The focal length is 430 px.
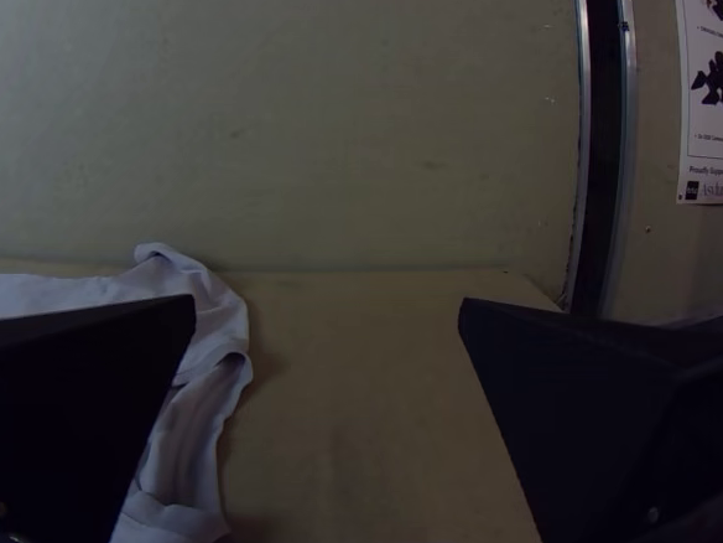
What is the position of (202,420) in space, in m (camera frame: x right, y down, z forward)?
(-0.110, 0.111, 0.278)

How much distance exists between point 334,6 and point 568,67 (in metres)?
0.345

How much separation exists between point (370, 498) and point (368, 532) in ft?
0.082

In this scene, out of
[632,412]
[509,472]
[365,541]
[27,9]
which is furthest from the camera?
[27,9]

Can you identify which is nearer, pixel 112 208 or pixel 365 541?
pixel 365 541

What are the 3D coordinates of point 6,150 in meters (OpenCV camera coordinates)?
(-0.579, -0.171, 0.496)

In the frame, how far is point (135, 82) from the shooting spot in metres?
0.484

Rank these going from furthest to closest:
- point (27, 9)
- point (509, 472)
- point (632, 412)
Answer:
1. point (27, 9)
2. point (509, 472)
3. point (632, 412)

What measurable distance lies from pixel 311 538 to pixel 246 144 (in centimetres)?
47.0

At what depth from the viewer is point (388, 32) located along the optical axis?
48.5 cm

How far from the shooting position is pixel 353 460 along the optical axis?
25.6 cm

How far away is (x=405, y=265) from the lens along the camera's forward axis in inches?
23.48

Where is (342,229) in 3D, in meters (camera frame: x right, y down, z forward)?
(-0.026, -0.056, 0.573)

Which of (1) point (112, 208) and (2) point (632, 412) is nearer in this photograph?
(2) point (632, 412)

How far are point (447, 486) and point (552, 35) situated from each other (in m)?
0.571

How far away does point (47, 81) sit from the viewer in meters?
0.467

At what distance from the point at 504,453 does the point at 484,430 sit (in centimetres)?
2.6

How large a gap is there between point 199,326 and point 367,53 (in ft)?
1.267

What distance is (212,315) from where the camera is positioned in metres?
0.427

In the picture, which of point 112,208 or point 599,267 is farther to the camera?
point 599,267

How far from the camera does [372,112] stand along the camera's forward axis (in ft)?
1.707

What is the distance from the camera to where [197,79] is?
49.0 centimetres

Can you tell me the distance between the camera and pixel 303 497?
22.4cm
